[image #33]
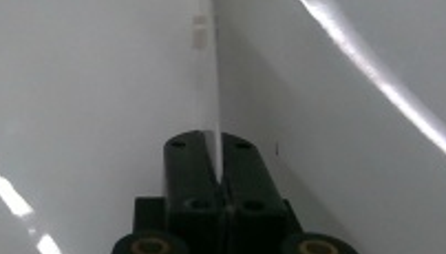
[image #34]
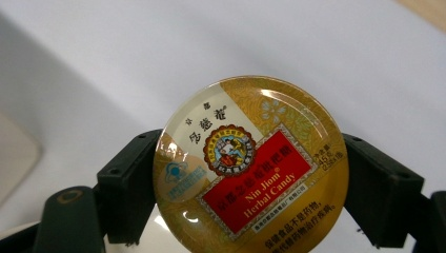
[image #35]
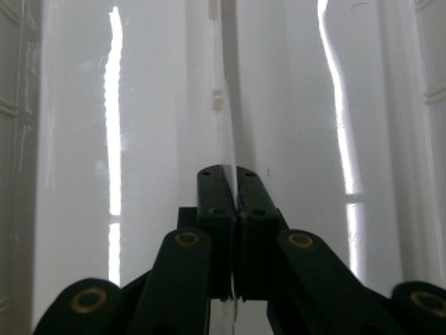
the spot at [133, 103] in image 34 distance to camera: 20 centimetres.
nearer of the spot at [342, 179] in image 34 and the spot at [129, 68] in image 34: The spot at [342, 179] in image 34.
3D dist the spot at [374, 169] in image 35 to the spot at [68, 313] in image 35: 20 centimetres.
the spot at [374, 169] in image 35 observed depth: 20 centimetres.
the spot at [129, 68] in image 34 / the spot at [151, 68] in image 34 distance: 2 centimetres.
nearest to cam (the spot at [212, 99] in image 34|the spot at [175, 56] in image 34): The spot at [212, 99] in image 34.
